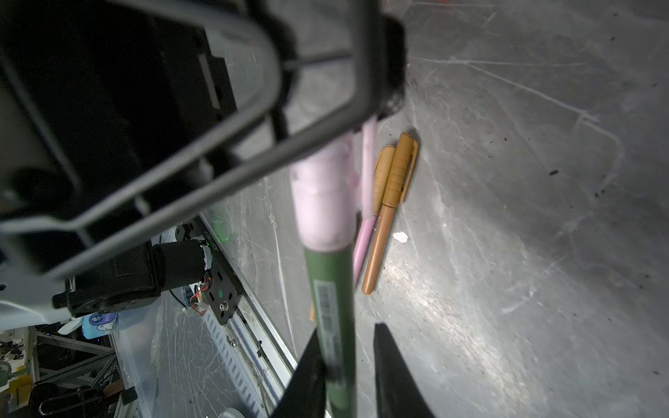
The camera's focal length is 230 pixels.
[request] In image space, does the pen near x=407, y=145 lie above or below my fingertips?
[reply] above
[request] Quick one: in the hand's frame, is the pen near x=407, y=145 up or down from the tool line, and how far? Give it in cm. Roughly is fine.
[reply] up 4
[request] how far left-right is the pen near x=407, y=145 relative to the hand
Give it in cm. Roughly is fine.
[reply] right 5
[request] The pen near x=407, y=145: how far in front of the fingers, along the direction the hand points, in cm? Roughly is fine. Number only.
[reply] 12
